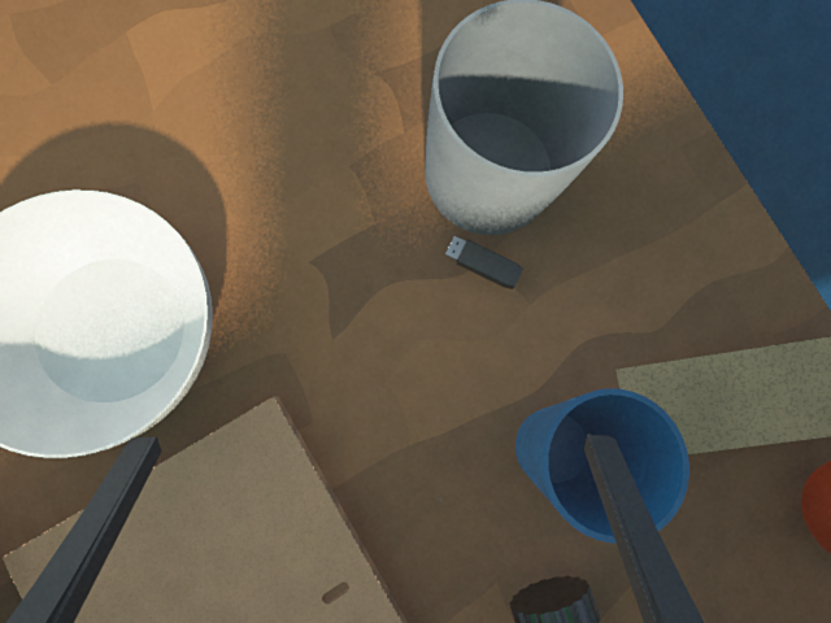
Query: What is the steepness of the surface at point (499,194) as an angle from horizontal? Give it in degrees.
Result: 89
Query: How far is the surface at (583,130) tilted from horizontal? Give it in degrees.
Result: 89
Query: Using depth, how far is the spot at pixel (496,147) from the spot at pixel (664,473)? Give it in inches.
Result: 9.2
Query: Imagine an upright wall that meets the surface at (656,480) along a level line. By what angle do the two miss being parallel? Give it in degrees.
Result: 6
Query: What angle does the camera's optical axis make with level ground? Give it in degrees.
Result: 80
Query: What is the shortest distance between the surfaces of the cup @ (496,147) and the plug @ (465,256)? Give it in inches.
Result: 0.3
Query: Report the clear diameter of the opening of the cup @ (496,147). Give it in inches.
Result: 3.6
